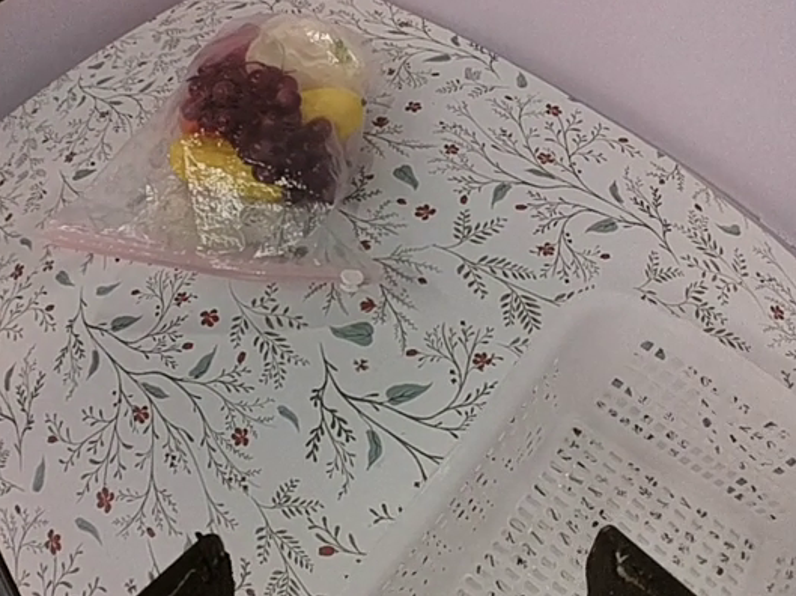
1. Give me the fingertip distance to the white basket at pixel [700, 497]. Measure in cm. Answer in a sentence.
The gap between the jaw tips and the white basket at pixel [700, 497] is about 30.5 centimetres.
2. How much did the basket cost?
Can't tell from the photo.
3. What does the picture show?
A clear zip bag of what looks like fruit, including dark red grapes, lies on a floral-patterned surface near a white perforated plastic basket, with dark gripper tips at the bottom edge.
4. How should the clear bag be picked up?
Gently, by its zip edge.
